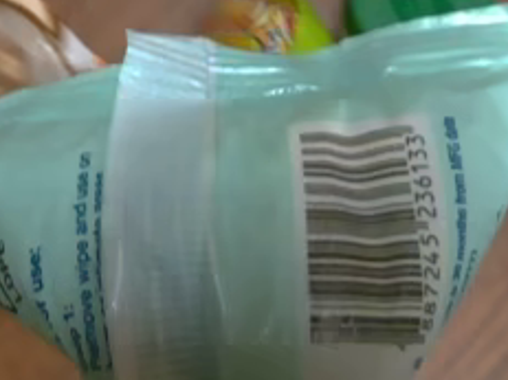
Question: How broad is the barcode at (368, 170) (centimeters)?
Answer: Around 1.2 cm, I'd say.

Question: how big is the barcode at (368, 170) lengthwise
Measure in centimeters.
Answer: 2.1 cm or so.

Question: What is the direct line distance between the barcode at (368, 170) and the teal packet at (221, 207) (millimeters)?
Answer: They're about 15 mm apart.

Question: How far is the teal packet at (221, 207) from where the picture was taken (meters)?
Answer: 0.068 m.

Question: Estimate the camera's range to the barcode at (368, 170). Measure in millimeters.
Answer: I'd say 69 mm.

